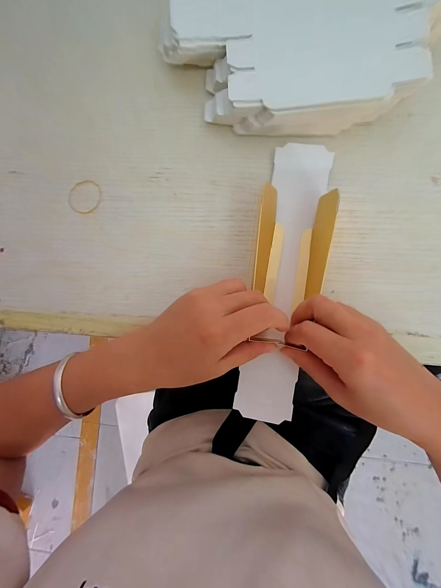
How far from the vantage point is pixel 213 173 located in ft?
0.793

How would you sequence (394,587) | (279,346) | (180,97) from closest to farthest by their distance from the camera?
(279,346)
(180,97)
(394,587)

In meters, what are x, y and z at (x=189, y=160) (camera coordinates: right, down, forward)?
(-0.032, -0.136, 0.248)

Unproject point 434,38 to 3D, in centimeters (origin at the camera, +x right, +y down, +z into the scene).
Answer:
(18.5, -22.1, 21.0)

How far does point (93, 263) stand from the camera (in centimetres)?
25.0

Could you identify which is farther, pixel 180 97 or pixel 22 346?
pixel 22 346

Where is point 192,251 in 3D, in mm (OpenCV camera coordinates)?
(-28, -41, 239)

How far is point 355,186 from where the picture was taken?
0.225 m

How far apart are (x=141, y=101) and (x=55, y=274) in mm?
202

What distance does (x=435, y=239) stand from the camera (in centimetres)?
21.9

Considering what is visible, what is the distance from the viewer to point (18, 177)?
26.1 cm

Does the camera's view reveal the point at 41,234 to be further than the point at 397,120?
Yes

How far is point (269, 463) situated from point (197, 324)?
243 millimetres

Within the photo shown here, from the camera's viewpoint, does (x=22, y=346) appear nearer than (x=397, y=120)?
No

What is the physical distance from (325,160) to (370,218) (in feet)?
0.219

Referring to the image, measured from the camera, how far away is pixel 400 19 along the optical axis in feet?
0.646

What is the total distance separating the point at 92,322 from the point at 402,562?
4.292 ft

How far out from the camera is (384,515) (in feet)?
2.850

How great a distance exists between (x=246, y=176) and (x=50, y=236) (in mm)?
210

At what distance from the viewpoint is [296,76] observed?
211 mm

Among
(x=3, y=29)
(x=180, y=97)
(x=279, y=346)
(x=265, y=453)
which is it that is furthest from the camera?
(x=3, y=29)

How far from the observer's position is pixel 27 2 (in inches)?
13.28

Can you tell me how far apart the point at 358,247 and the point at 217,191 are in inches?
5.62
